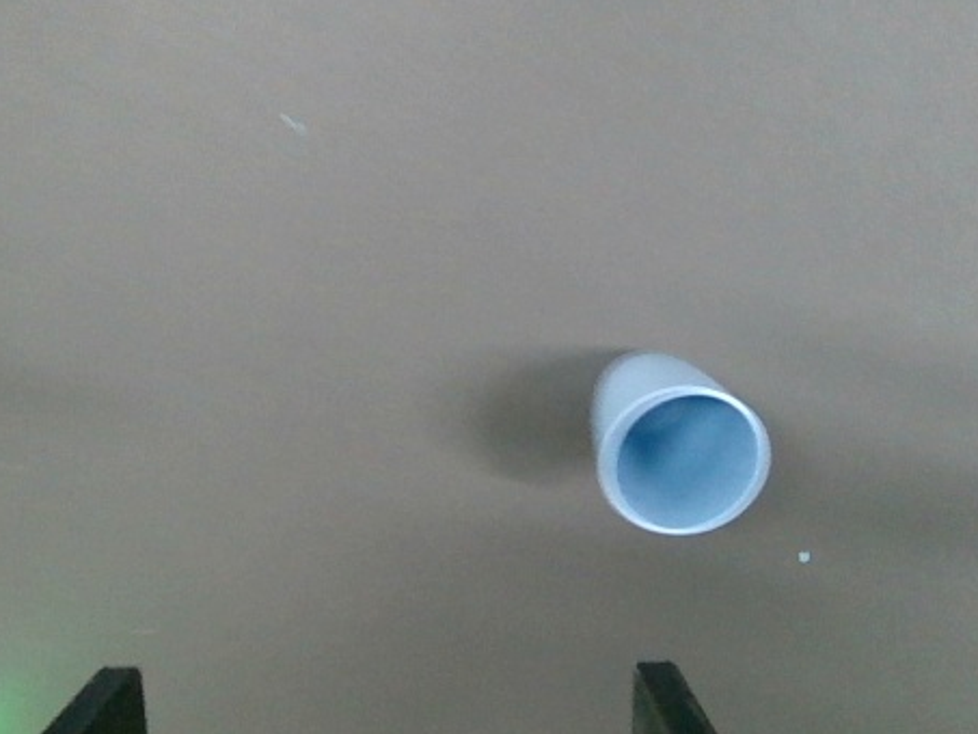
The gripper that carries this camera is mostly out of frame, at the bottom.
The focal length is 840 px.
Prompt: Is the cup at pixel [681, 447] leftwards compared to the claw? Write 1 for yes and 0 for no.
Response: 0

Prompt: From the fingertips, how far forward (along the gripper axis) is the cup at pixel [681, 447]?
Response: Roughly 31.3 cm.

